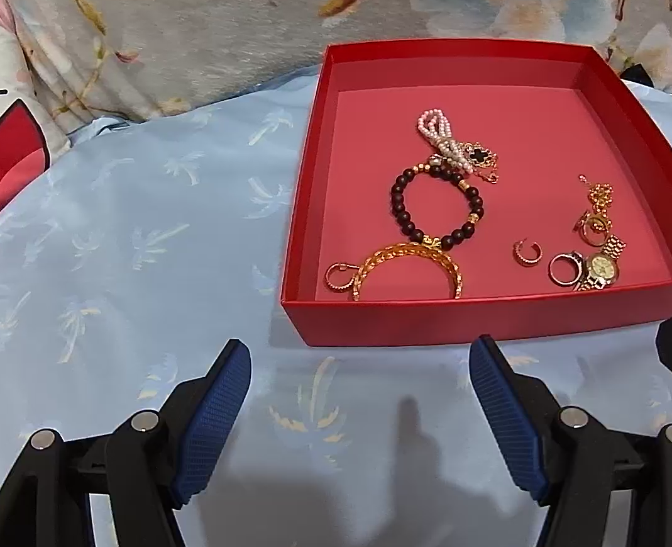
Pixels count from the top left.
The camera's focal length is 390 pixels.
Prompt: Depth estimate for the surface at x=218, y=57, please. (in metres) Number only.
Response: 0.366

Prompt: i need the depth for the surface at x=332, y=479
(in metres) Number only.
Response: 0.149

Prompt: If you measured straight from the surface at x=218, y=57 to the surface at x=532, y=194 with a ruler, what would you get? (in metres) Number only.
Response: 0.350

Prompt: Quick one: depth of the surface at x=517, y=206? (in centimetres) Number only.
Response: 22.5

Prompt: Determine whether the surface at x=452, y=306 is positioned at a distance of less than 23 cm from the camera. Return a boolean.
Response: true

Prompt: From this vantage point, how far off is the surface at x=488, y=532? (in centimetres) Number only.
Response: 12.3

